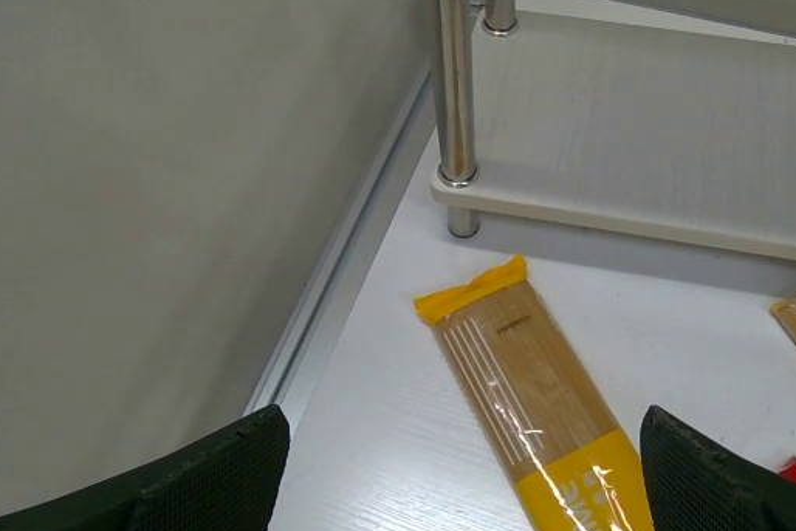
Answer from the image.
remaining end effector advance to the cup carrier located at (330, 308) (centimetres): Cup carrier not visible
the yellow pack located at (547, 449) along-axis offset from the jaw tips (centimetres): 11.9
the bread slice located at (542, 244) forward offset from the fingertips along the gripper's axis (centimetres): Bread slice not found
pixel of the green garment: Not in frame
